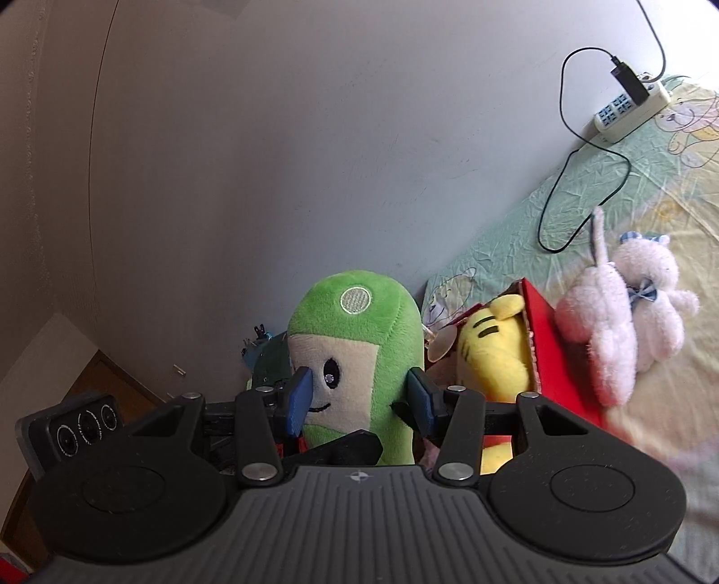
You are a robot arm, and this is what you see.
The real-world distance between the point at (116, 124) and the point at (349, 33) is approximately 784 millimeters.
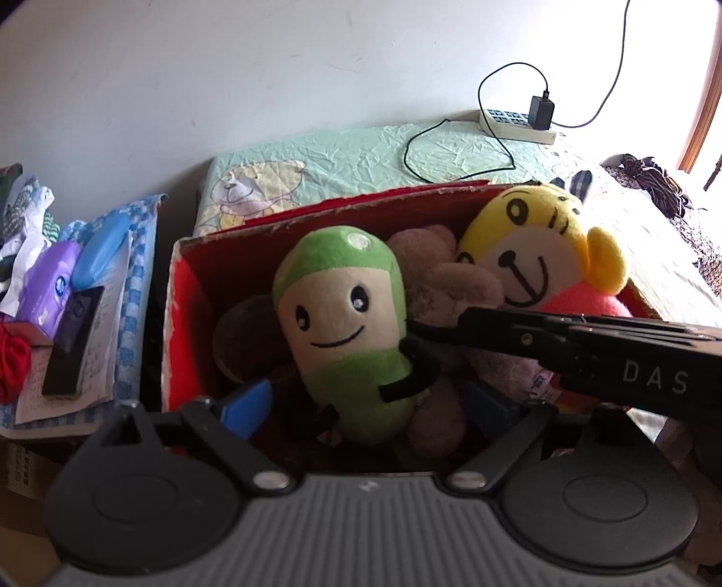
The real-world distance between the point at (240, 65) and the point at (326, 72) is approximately 154 millimeters.
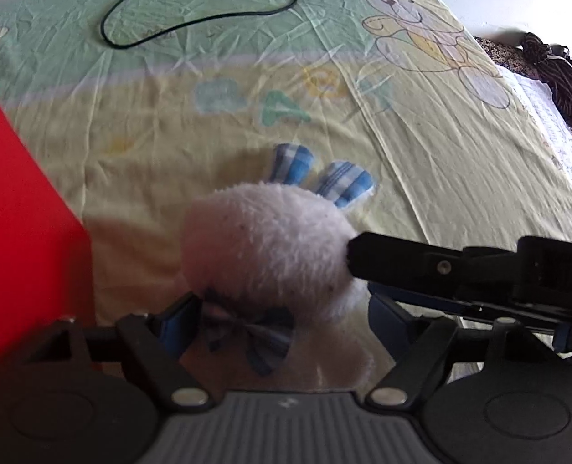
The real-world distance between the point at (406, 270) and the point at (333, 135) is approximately 145 millimeters.
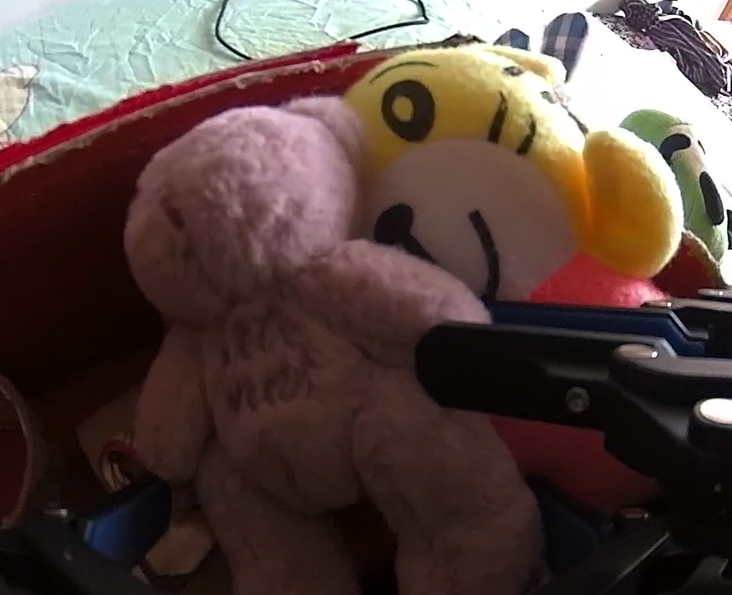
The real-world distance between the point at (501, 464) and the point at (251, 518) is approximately 64 millimeters.
